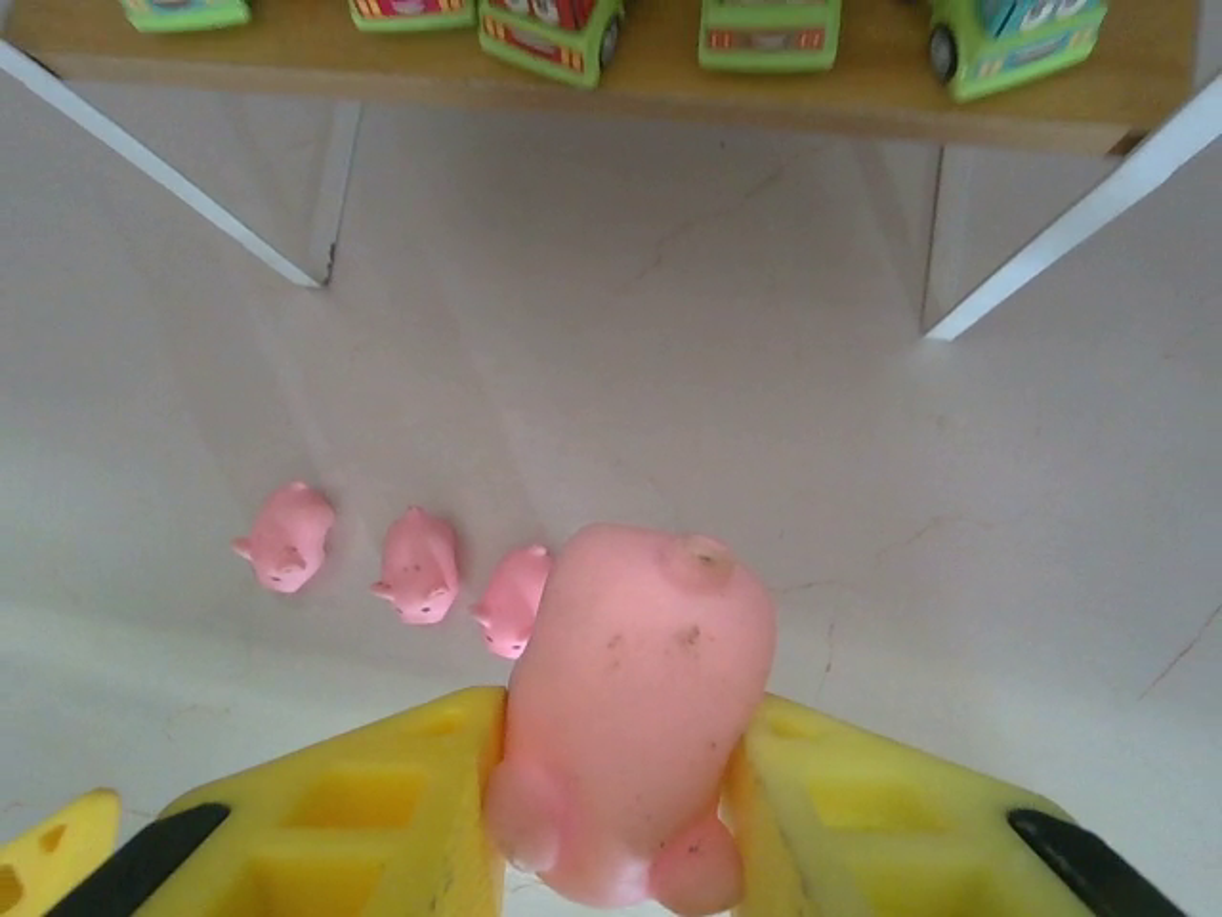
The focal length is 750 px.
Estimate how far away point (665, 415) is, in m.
0.329
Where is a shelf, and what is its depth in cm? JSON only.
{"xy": [631, 92], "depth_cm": 17.4}
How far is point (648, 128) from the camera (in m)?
0.344
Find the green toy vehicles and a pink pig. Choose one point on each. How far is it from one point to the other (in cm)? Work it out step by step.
Green toy vehicles: at (550, 37), depth: about 16.3 cm
Pink pig: at (631, 709), depth: about 7.7 cm
Difference in the image plane: about 11.9 cm
Depth difference = 16.3 - 7.7 = 8.6 cm
Total distance = sqrt(difference in the image plane^2 + depth difference^2) = sqrt(11.9^2 + 8.6^2) = 14.7 cm
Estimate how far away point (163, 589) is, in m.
0.345
